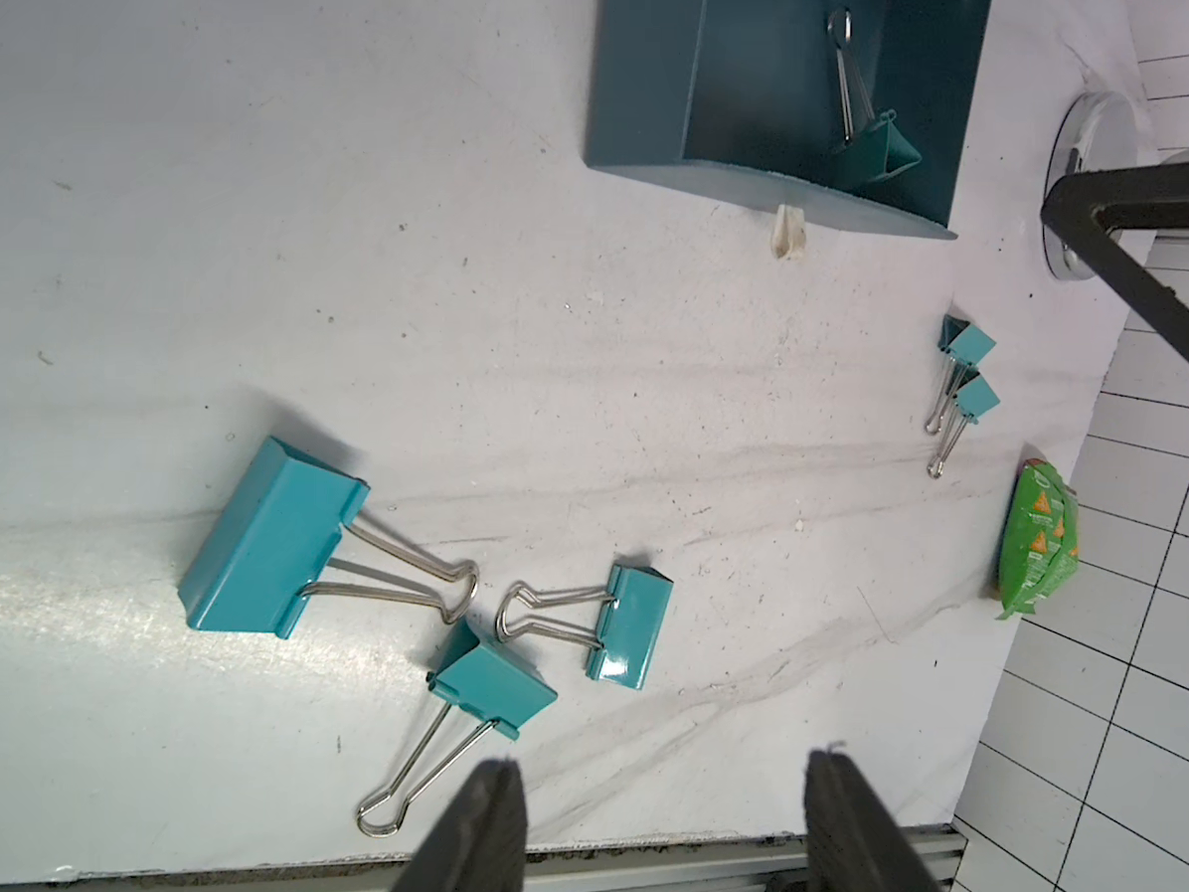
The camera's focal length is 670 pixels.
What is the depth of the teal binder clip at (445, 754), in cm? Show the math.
Real span ≈ 8.5 cm
Endpoints: (393, 834), (511, 654)
Apparent span = √((511 − 393)² + (834 − 654)²) = 215 px
Distance from the camera = focal length × real span / apparent span = 670 × 8.5 / 215 = 26.5 cm
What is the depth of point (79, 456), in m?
0.181
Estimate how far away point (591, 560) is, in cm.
31.1
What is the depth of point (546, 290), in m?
0.265
